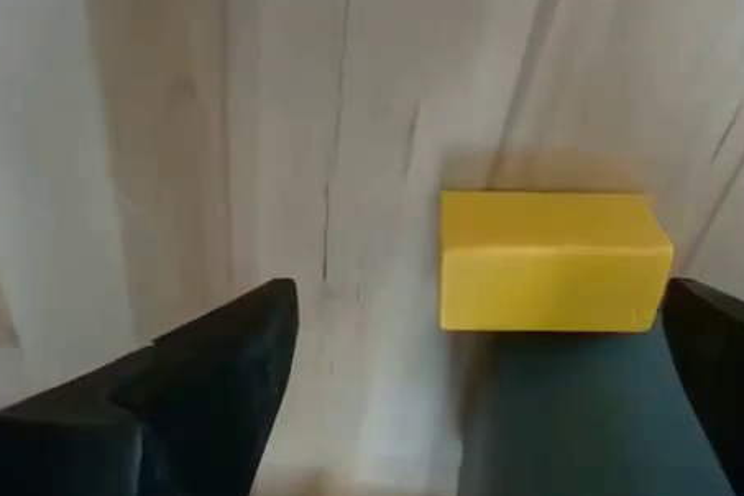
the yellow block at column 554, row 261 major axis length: 59 mm
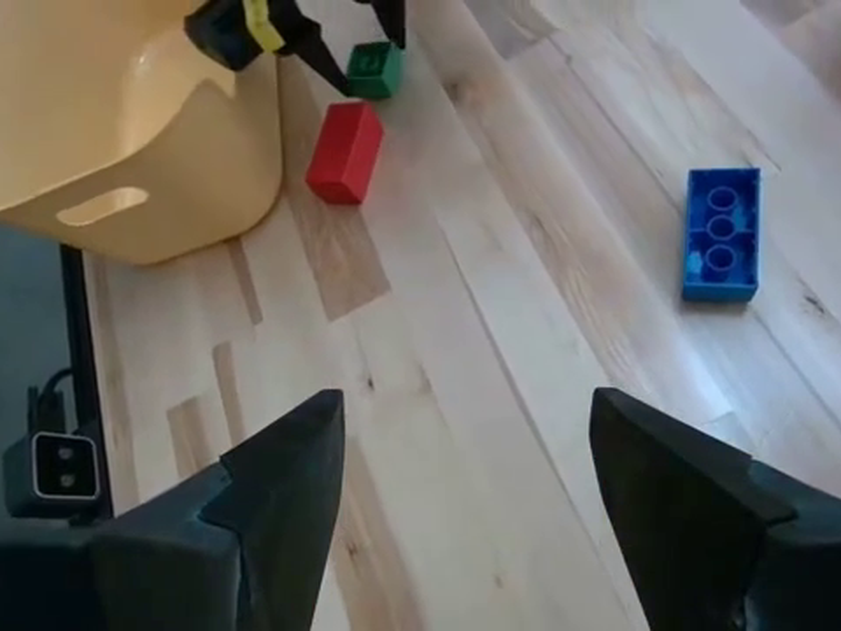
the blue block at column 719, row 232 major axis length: 68 mm
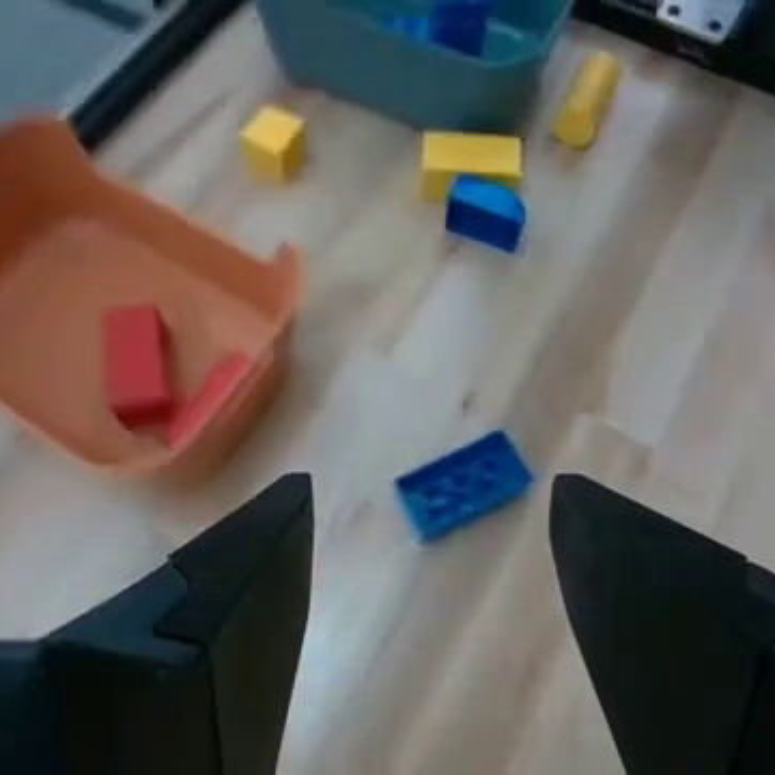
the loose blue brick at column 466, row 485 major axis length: 69 mm
